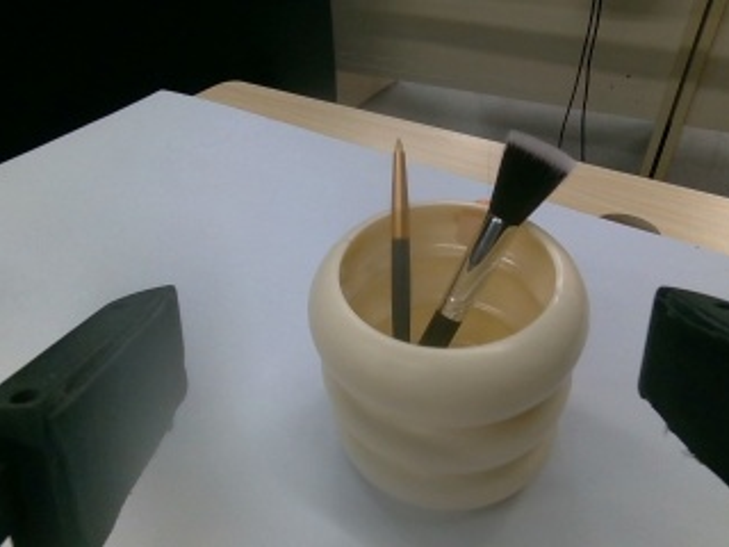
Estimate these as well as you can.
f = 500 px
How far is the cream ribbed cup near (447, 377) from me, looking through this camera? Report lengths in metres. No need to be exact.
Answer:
Around 0.15 metres.
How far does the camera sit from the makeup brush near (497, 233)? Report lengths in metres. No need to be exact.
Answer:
Around 0.19 metres.
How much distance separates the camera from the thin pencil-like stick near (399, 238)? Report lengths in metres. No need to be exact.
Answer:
Around 0.20 metres.
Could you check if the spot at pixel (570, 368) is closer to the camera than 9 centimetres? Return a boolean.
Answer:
False
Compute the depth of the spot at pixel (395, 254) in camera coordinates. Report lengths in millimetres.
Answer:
Around 202 millimetres.
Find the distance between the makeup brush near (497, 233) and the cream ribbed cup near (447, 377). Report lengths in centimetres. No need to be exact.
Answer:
Around 7 centimetres.
